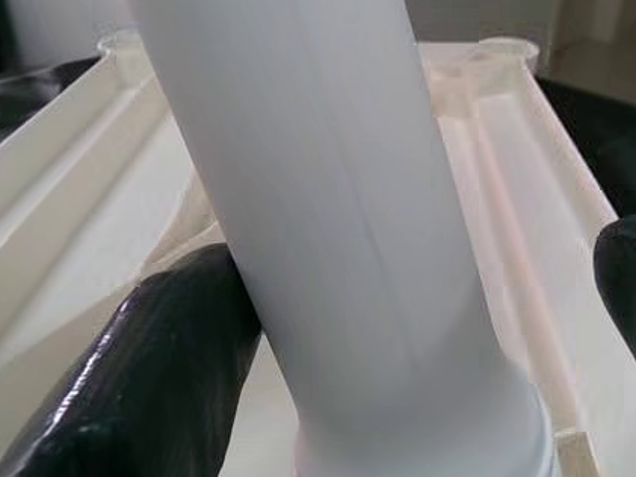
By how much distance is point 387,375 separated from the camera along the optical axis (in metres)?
0.083

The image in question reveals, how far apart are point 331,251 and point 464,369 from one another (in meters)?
0.027

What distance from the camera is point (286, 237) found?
79 millimetres

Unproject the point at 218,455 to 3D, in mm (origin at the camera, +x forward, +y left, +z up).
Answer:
(77, 12, -26)

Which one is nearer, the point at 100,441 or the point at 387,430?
the point at 100,441

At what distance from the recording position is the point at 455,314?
0.085 meters

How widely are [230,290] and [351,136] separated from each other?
27 millimetres

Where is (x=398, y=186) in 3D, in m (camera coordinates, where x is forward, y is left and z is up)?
(0.077, -0.010, 0.007)

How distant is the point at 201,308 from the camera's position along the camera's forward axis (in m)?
0.077

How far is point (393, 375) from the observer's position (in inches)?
3.28

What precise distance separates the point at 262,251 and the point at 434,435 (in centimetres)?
3.5

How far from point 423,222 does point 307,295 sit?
1.8 centimetres

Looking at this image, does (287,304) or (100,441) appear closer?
(100,441)

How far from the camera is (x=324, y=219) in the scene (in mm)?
76

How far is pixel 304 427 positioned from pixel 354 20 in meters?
0.061

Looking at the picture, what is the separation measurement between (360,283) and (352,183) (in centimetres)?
1.3

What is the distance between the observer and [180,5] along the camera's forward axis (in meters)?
0.072

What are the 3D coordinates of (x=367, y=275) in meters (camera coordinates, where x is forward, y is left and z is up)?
(0.079, -0.007, -0.005)

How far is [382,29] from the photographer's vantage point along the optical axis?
0.072 m

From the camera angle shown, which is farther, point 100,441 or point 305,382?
point 305,382

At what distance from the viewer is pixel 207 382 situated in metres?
0.075
